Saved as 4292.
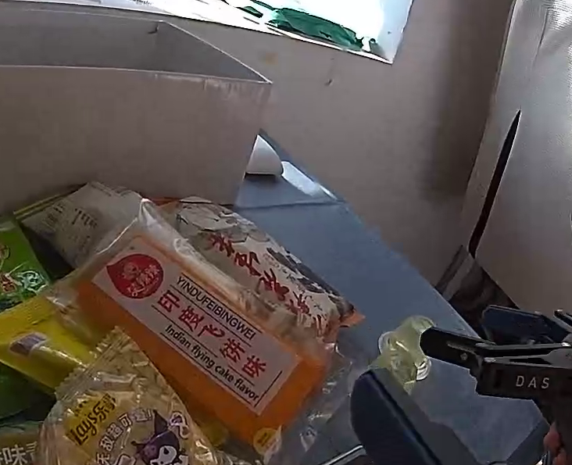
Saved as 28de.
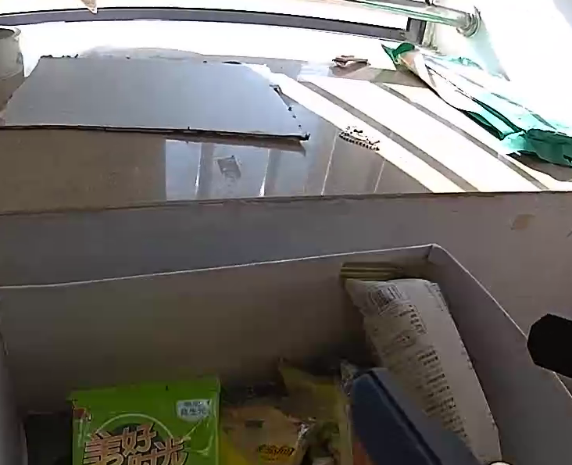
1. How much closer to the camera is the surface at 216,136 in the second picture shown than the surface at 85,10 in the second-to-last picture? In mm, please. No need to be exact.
94 mm
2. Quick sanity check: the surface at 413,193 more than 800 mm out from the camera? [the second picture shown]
no
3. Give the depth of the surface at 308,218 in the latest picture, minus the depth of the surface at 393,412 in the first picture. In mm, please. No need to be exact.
251 mm
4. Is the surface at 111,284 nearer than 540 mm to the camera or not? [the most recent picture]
yes
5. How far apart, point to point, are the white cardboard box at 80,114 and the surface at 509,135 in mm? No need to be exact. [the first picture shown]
about 743 mm
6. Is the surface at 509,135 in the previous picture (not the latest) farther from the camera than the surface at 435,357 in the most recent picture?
yes
